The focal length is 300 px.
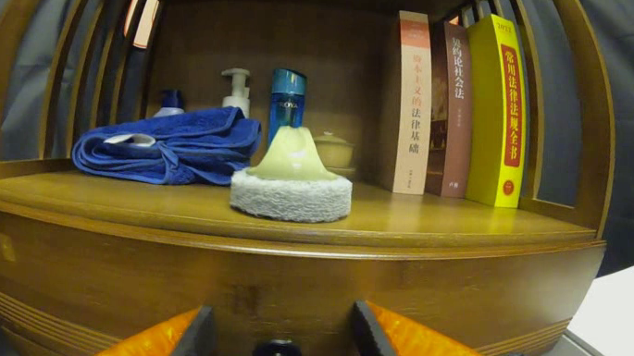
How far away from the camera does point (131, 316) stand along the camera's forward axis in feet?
0.424

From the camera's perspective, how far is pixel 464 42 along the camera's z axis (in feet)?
1.144

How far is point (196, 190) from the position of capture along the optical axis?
0.234 m

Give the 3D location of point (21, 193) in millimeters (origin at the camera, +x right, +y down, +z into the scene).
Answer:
(-206, 9, 137)

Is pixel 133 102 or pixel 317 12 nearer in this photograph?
pixel 133 102

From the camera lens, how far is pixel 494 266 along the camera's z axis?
0.515 ft

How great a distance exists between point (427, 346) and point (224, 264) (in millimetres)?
101

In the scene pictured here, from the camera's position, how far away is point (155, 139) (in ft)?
0.854

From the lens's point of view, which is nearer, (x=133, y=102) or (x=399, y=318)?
(x=399, y=318)

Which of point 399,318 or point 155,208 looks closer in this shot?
point 399,318

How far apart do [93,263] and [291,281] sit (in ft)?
0.360

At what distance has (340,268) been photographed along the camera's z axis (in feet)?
0.466

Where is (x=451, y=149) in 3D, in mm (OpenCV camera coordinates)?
(171, -43, 358)

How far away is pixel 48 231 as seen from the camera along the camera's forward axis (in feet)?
0.396

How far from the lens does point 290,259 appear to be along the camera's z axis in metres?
0.138

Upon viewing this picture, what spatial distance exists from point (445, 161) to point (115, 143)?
0.370m

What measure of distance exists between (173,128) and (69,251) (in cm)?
18.6

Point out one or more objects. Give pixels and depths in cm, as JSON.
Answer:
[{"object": "pale green handle", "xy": [291, 158], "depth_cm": 17.7}, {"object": "folded blue towel", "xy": [170, 143], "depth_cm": 25.6}, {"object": "white pump bottle", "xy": [236, 91], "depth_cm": 46.1}, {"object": "blue bottle", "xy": [287, 102], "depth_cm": 44.4}, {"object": "small lidded jar", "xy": [333, 151], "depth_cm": 43.3}]
